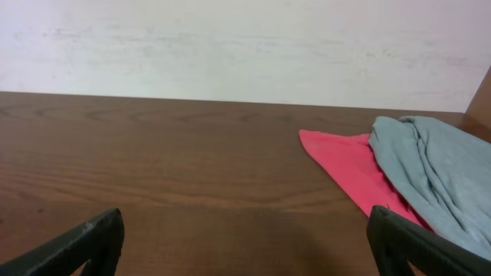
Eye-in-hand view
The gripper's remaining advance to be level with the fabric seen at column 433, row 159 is 26.5 cm.
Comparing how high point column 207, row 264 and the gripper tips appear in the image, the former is lower.
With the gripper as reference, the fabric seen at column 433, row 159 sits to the right.
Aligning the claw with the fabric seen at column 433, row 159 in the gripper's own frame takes 29.5 cm right and 12.1 cm down.
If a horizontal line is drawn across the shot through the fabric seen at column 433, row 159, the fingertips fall below it.
